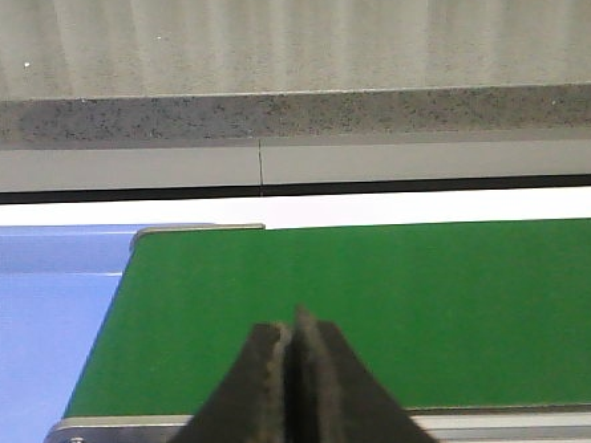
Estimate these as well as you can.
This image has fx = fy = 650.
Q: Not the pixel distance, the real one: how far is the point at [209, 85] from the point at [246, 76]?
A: ~3.9 cm.
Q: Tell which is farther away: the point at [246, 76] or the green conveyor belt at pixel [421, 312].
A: The point at [246, 76].
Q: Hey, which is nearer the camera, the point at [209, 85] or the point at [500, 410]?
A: The point at [500, 410].
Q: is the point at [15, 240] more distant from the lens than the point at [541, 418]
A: Yes.
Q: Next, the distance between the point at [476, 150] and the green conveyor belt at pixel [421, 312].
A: ~29.8 cm.
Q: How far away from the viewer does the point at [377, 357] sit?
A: ~28.7 cm.
